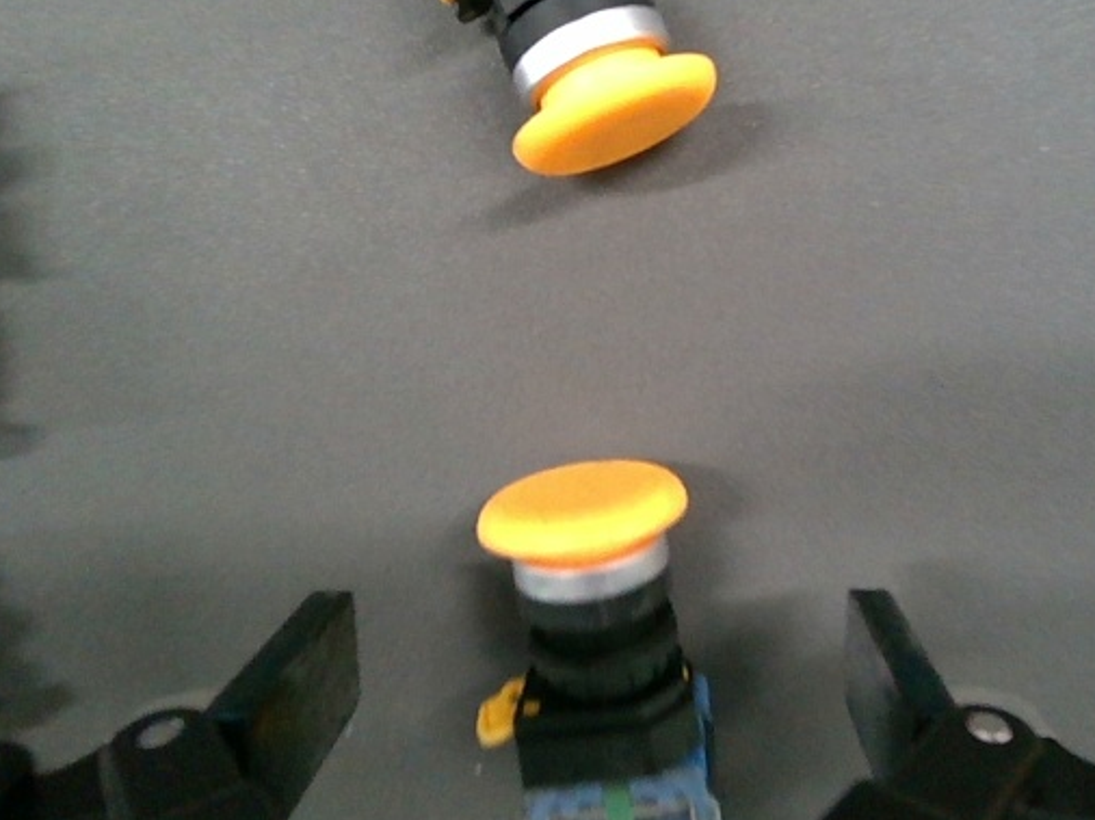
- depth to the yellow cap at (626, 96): 14 cm
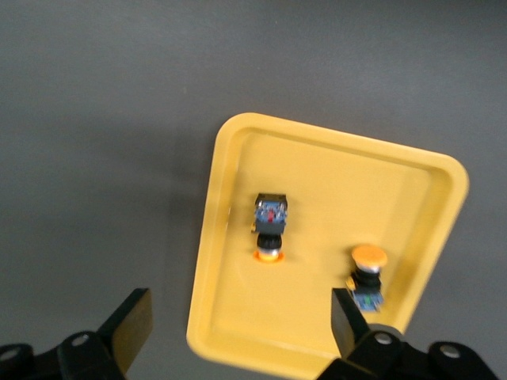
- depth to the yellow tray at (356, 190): 35 cm
